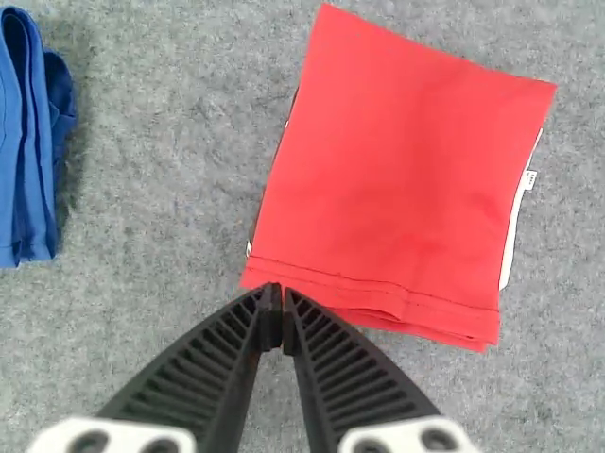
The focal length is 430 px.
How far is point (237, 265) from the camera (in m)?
0.294
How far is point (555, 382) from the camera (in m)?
0.339
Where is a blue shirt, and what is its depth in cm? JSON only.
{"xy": [23, 142], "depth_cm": 24.7}
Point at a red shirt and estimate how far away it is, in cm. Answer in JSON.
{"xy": [406, 179], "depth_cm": 25.2}
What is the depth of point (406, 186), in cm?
25.2
